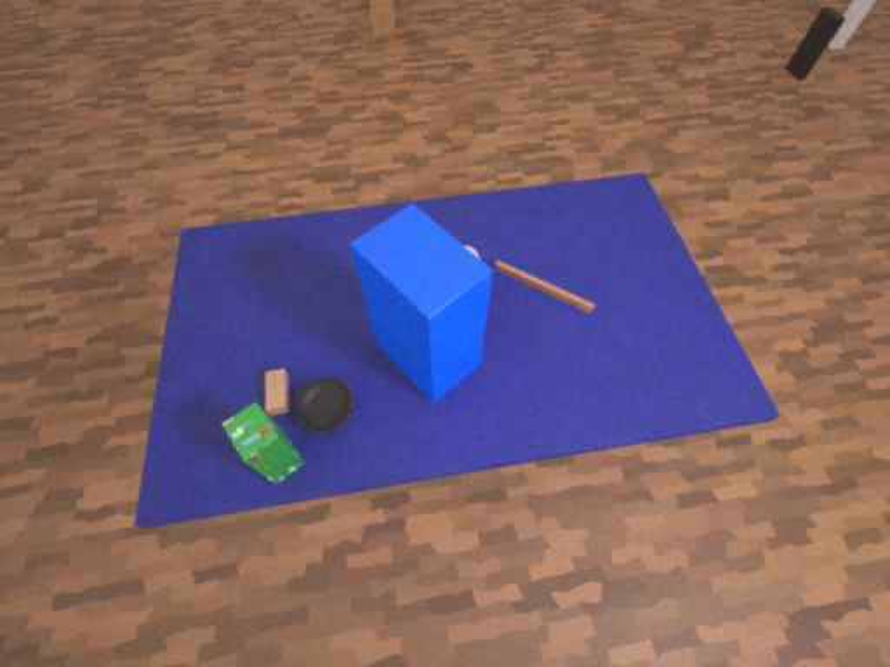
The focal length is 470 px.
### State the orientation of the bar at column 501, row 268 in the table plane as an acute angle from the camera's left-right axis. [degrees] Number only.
31

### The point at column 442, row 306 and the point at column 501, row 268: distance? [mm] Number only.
343

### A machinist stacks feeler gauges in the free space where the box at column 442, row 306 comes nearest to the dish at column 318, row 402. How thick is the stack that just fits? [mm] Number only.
81

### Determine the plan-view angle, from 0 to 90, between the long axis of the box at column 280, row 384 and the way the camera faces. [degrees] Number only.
11

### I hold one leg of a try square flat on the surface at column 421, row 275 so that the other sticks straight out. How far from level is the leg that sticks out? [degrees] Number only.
90

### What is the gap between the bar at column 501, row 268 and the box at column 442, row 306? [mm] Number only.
152

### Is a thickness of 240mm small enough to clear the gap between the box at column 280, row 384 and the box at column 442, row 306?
no

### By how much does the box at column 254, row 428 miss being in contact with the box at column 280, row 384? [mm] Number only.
31

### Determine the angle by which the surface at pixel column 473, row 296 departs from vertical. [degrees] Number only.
1

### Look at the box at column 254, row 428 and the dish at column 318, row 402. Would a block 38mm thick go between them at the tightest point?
no

